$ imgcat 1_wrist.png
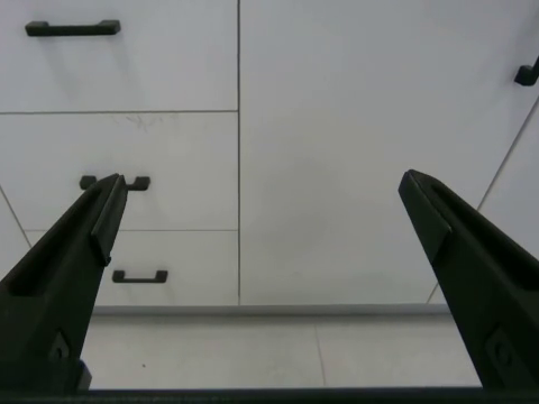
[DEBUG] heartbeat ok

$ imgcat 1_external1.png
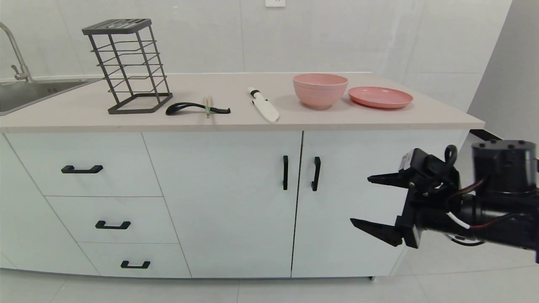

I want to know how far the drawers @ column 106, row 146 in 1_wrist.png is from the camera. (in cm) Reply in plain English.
51.3 centimetres or so.

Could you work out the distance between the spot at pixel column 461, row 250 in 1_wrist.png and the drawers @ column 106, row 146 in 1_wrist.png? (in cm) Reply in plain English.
Just about 50.9 centimetres.

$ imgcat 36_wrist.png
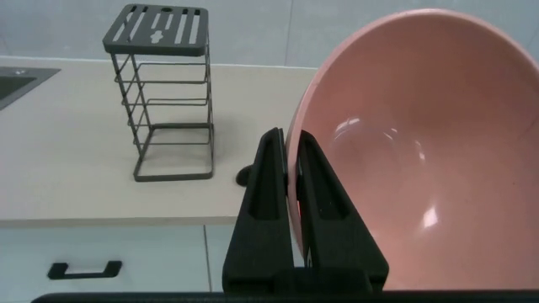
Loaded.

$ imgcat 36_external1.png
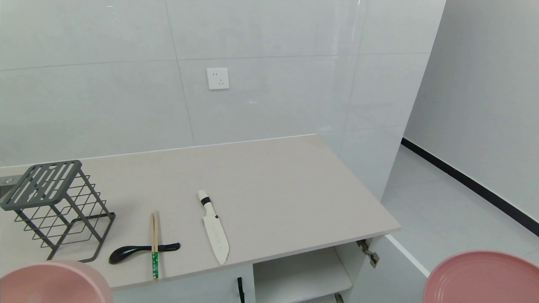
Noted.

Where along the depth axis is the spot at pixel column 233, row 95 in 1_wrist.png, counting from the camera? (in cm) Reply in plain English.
Roughly 48.1 centimetres from the viewpoint.

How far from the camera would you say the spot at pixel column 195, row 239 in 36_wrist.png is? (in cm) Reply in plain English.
It's roughly 42.0 centimetres from the lens.

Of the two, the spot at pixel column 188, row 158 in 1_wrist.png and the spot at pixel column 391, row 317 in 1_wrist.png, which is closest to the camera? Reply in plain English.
The spot at pixel column 188, row 158 in 1_wrist.png is closest.

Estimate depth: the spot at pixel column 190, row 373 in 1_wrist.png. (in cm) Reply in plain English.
Roughly 73.5 centimetres from the viewpoint.

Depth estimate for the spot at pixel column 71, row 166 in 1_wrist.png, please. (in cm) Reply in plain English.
53.0 centimetres, roughly.

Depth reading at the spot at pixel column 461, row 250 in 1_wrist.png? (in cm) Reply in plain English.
Somewhere near 10.1 centimetres.

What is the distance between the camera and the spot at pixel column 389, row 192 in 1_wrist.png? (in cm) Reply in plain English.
I'd estimate 59.7 centimetres.

